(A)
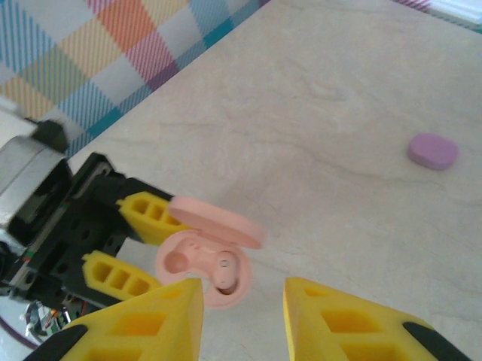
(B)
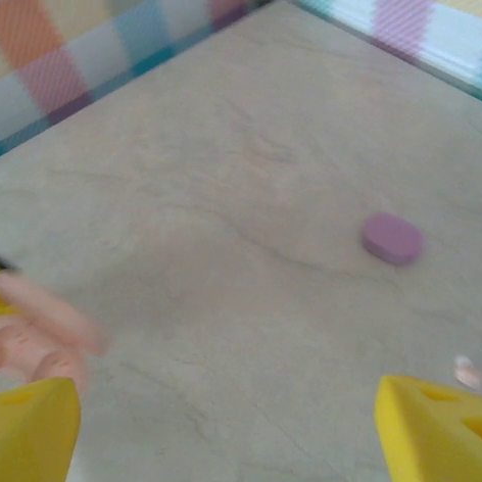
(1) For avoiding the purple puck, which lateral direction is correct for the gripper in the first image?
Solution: left
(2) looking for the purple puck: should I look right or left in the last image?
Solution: right
